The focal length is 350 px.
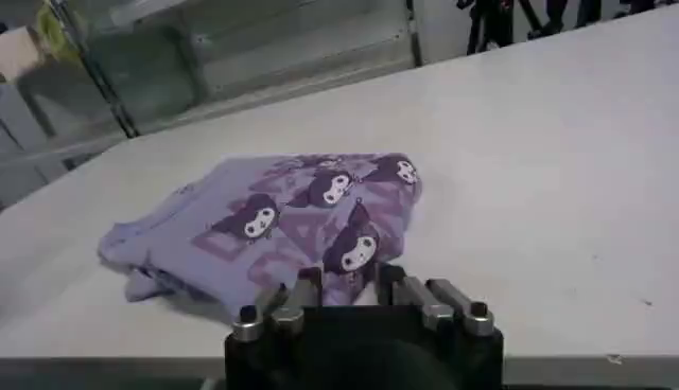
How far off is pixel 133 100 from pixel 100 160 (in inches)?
19.66

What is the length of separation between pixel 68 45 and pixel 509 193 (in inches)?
56.29

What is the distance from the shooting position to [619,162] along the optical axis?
264 mm

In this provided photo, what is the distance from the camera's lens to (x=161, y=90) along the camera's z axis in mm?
1311

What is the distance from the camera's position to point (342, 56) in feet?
4.37

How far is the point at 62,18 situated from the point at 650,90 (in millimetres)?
1362

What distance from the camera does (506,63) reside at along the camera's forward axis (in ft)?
1.76

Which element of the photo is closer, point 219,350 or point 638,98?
point 219,350

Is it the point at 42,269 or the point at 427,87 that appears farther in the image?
the point at 427,87

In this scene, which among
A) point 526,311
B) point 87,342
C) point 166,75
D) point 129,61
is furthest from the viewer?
point 166,75

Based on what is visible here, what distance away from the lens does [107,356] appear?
0.25 m

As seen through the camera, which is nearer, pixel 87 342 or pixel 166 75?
pixel 87 342

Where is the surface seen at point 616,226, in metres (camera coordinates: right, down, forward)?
(0.168, 0.015, 0.214)

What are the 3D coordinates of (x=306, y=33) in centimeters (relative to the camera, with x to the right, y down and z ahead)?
(-14.7, -65.5, 136.3)

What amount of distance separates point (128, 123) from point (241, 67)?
20.62 inches

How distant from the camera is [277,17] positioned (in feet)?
4.42

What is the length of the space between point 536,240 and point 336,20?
4.310 ft

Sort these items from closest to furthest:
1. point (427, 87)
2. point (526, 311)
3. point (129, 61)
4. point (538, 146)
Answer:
point (526, 311) → point (538, 146) → point (427, 87) → point (129, 61)

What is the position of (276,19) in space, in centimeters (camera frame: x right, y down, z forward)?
(-26.1, -70.5, 135.4)

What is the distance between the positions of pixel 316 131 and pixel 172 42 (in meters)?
1.22

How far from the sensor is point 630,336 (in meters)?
0.16

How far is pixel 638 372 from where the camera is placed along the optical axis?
155 millimetres

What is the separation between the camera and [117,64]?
1.14 m
